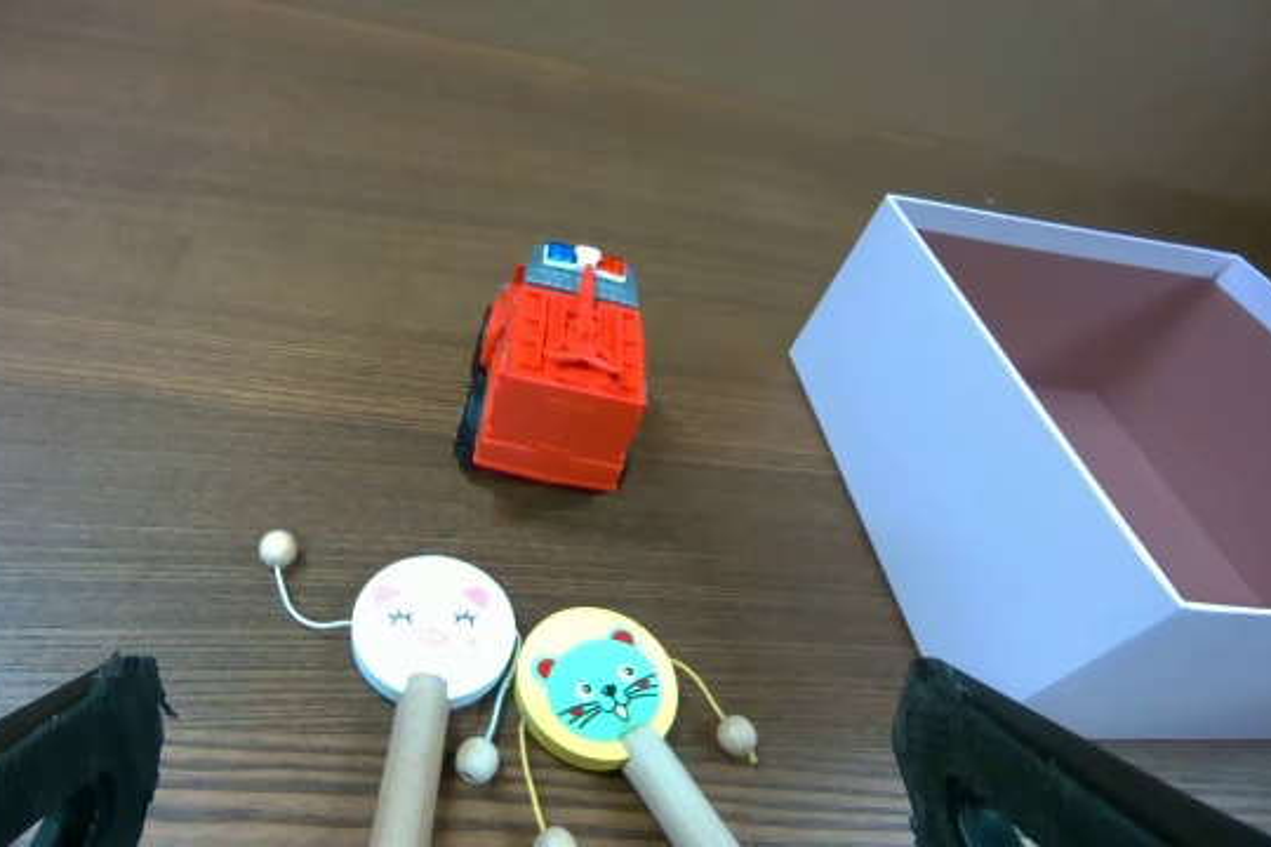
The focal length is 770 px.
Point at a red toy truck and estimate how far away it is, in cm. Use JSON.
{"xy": [556, 403], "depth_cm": 23.6}
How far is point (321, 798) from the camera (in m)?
0.201
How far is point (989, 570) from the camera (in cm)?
24.5
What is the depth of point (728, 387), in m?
0.351
